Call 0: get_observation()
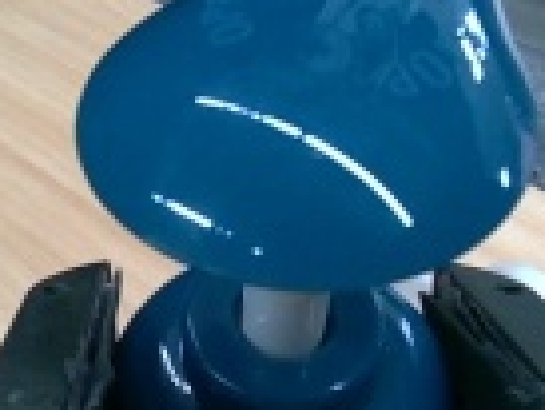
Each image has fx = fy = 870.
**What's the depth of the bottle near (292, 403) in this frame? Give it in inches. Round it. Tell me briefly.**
3 inches.

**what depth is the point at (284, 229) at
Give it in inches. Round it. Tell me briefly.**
It's roughly 2 inches from the lens.

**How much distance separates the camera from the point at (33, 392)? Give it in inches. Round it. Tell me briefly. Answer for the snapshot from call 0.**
3 inches or so.

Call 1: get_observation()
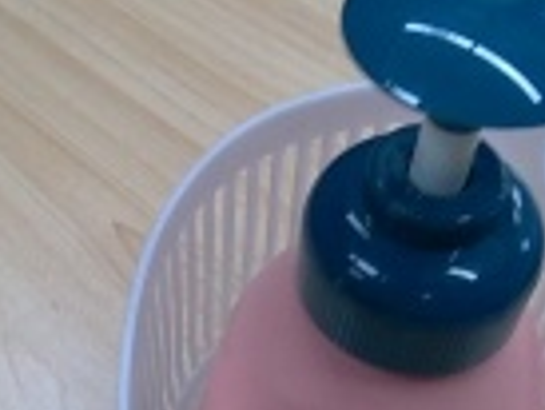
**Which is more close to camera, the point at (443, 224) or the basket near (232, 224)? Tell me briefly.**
The point at (443, 224) is in front.

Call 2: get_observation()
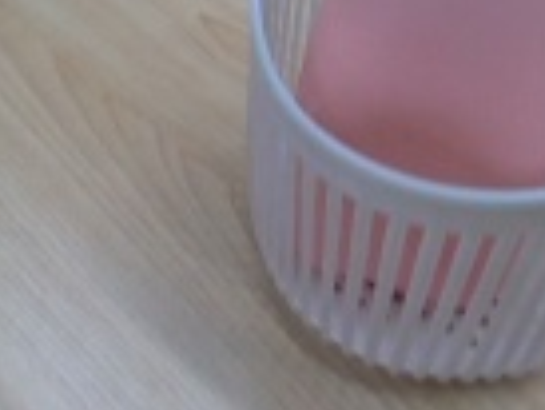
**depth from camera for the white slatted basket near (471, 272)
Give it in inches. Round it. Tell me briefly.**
Close to 8 inches.

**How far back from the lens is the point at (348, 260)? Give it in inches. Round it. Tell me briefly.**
I'd estimate 8 inches.

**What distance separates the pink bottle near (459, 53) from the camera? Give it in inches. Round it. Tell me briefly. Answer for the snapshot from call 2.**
It's roughly 7 inches from the lens.

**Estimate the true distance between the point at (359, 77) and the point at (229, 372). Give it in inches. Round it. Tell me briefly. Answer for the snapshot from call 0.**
Around 1 inch.

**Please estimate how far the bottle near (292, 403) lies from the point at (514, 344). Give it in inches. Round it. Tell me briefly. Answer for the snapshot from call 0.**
It's about 1 inch.

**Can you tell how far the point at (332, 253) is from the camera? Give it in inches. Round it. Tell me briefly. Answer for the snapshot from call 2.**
That's 8 inches.

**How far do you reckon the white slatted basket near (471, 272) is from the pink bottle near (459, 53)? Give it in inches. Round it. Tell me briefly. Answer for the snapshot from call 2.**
2 inches or so.

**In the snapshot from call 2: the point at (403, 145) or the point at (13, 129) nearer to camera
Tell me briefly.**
I'd say the point at (403, 145).

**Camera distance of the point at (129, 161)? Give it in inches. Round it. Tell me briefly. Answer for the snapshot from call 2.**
Around 12 inches.

